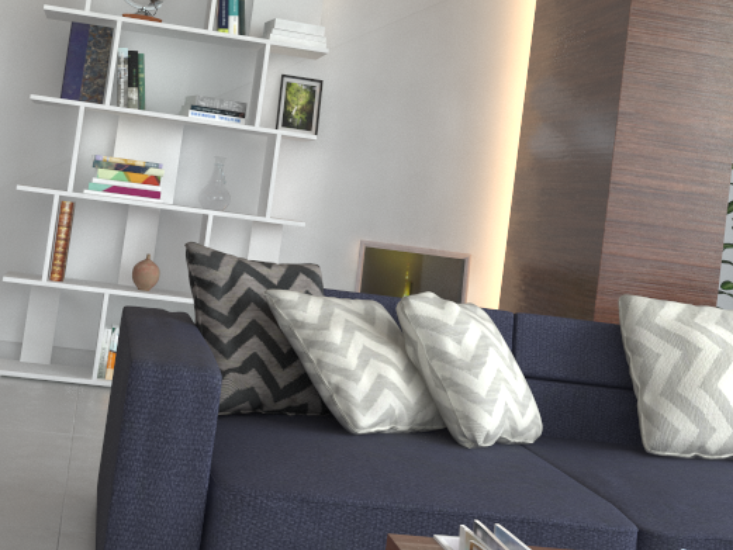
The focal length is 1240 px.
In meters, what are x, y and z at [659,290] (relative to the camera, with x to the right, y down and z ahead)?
(1.03, 0.05, 4.47)

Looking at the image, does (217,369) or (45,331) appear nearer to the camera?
(217,369)

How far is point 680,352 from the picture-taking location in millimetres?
3242

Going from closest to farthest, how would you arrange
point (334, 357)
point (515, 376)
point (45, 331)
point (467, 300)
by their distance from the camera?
point (334, 357)
point (515, 376)
point (45, 331)
point (467, 300)

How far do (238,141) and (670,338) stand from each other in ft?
8.25

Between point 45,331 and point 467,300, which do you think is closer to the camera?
point 45,331

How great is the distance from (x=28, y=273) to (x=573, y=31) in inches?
95.3

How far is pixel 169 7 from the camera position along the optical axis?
17.0 ft

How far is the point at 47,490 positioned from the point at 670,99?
2.52 metres

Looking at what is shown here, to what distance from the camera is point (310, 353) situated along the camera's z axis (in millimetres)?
2883

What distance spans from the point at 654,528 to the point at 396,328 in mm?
866

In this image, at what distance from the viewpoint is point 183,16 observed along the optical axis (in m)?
5.18

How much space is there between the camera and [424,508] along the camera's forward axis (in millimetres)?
2364

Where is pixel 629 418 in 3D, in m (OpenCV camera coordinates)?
(0.70, 0.37, 3.39)

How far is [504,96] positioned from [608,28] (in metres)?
1.01

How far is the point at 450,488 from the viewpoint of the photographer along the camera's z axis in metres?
2.48

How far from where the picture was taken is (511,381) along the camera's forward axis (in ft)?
10.0

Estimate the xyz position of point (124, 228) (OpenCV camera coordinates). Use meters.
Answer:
(-1.02, -0.19, 5.21)

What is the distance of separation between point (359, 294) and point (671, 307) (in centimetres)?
83

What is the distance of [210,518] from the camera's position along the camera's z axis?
234 centimetres

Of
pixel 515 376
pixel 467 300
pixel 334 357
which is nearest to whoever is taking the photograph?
pixel 334 357

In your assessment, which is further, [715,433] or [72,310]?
[72,310]

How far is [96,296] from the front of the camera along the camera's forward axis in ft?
17.1
